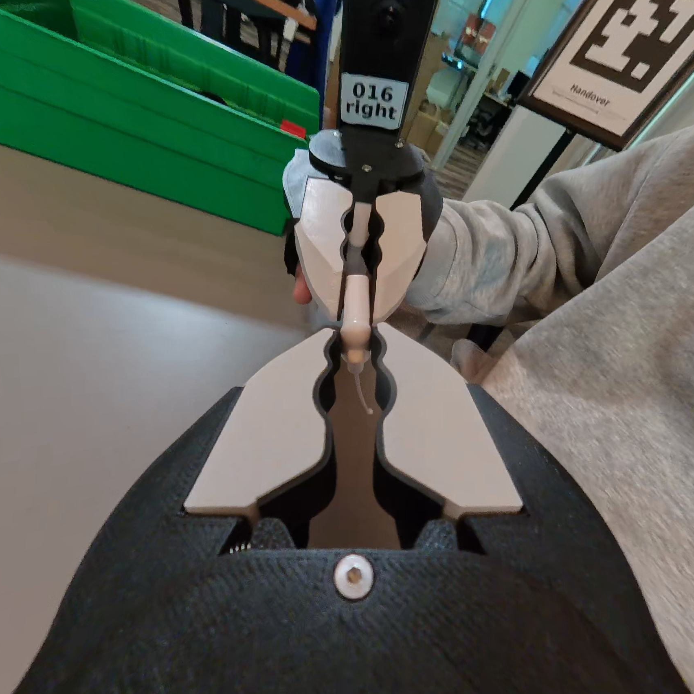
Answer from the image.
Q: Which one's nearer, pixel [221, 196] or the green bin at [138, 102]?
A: green bin at [138, 102]
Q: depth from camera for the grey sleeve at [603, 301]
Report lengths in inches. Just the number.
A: 11
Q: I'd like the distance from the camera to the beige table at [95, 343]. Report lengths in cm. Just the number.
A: 21
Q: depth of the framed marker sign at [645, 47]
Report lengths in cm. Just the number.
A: 58
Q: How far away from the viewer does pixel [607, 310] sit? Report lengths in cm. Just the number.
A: 26
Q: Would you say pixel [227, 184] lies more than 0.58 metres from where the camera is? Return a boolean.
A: false
